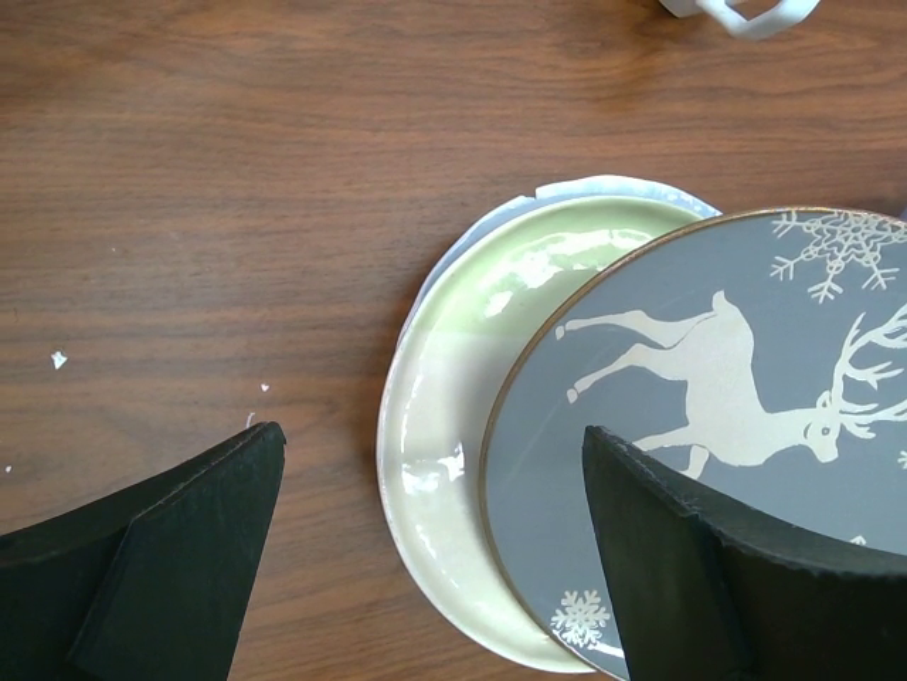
> Across the image, toward the white mug at (757,29), which way does the white plate at (483,308) need to go? Left or right? Answer in JSON.
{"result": "right"}
> Which direction on screen, down or up, brings the white mug at (757,29) to the white plate at (483,308)? Answer in JSON.
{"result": "down"}
> Does a forward translation of 10 centimetres leave the gripper's fingertips short of the point level with the white mug at (757,29)? Answer in JSON.
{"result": true}
